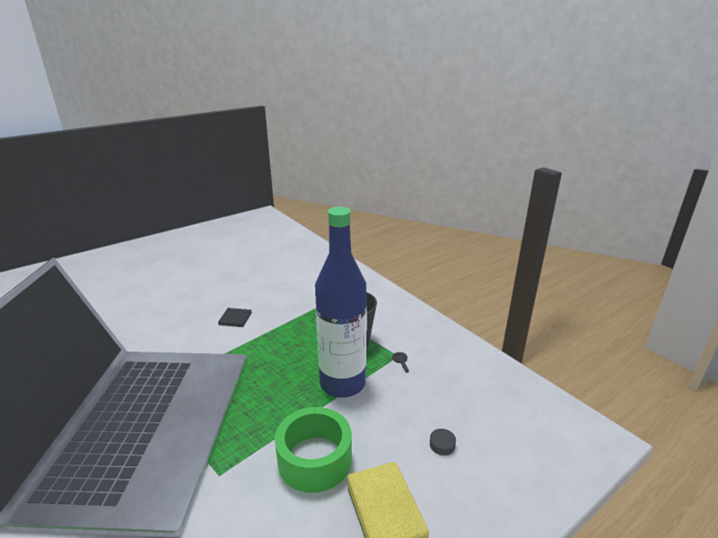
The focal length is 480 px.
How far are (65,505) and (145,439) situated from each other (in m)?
0.116

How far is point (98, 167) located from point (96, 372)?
1.954 ft

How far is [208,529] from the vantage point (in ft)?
1.869

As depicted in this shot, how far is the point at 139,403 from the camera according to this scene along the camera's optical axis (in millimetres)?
733

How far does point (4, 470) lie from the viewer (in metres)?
0.585

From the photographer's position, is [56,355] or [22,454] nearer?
[22,454]

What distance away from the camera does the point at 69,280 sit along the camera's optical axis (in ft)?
2.528

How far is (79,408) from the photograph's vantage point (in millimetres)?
714

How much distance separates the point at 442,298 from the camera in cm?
269.1

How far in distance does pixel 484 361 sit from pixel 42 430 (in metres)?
0.673

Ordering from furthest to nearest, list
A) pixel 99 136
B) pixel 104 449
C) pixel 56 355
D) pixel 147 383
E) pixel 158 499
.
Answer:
pixel 99 136 > pixel 147 383 > pixel 56 355 > pixel 104 449 > pixel 158 499

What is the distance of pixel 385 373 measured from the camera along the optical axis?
80.9 cm

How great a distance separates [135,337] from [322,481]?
49.1 centimetres

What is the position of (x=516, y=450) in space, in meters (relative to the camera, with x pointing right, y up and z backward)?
(0.220, -0.253, -0.670)

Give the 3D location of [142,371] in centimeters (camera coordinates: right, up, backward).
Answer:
(-35.8, -17.0, -79.3)

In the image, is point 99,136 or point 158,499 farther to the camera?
point 99,136

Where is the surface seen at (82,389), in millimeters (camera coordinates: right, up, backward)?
(-419, -183, -728)

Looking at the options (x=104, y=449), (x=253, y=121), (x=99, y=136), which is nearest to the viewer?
(x=104, y=449)

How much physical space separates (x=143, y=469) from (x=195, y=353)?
0.236 m

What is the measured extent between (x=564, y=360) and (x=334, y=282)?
6.181 feet

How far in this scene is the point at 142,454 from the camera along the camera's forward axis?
64.9 centimetres

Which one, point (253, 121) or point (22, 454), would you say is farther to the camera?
point (253, 121)

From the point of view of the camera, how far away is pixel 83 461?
64.0cm
